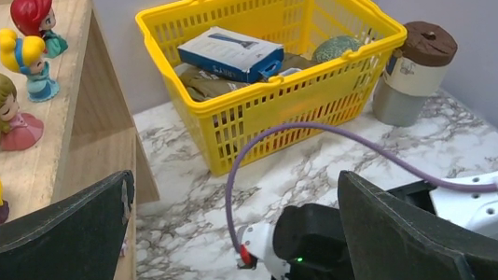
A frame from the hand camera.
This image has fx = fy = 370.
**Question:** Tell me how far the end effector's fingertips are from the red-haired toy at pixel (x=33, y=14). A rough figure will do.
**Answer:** 26 centimeters

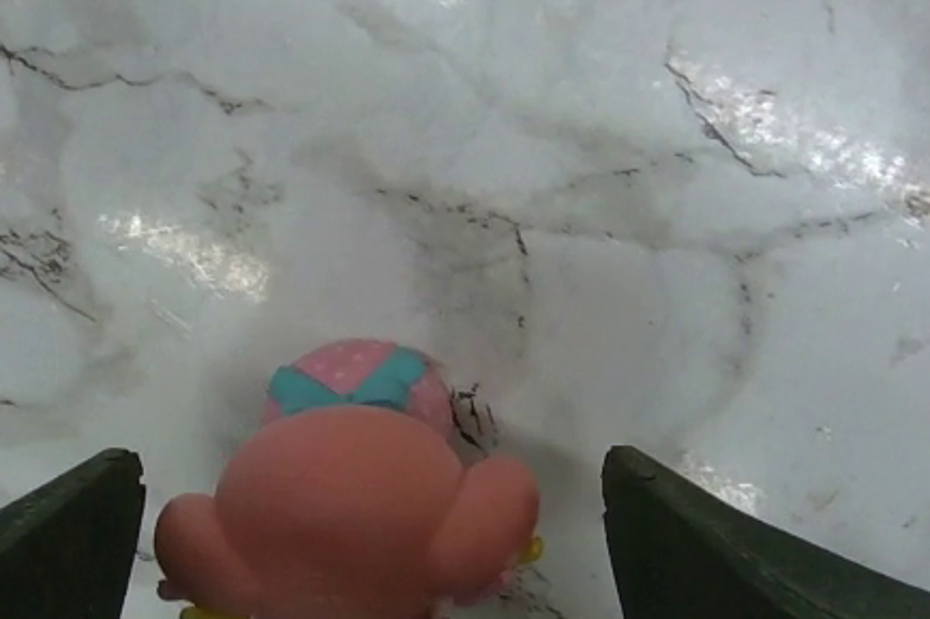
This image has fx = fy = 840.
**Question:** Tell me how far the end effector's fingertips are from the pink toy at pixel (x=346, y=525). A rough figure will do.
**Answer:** 3 centimeters

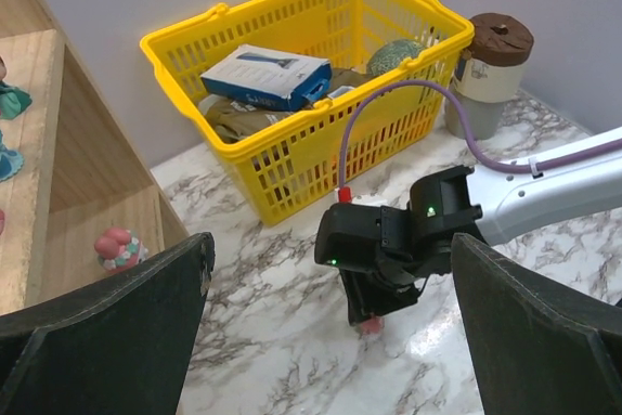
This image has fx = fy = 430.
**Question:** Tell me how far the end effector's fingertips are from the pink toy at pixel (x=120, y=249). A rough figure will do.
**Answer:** 34 centimeters

